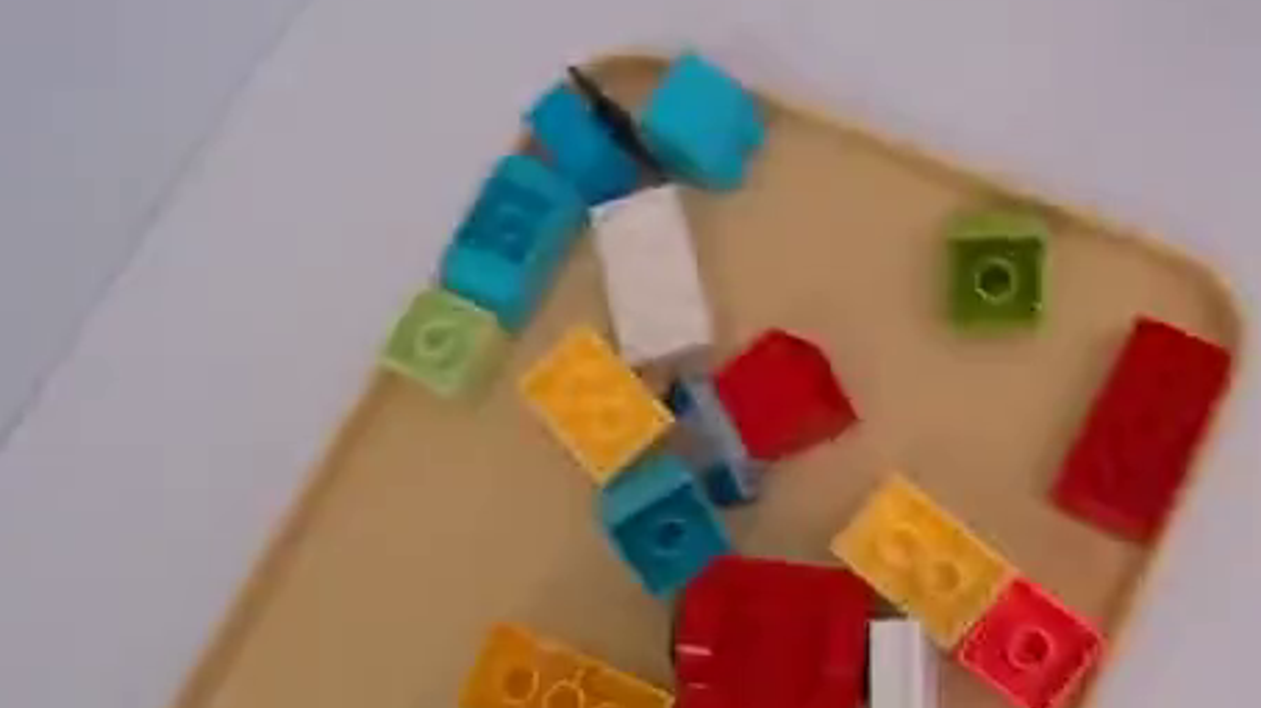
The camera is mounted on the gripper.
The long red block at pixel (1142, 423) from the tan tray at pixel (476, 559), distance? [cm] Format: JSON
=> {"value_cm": 22.4}
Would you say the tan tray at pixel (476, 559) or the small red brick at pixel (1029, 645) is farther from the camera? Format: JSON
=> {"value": "tan tray"}
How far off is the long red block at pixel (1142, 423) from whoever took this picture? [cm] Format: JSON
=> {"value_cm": 33.2}
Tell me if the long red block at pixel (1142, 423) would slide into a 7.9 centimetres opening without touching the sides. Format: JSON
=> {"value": true}
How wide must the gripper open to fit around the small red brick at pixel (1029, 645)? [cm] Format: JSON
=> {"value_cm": 3.4}
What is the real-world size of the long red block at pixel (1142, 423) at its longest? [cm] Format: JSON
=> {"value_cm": 6.6}
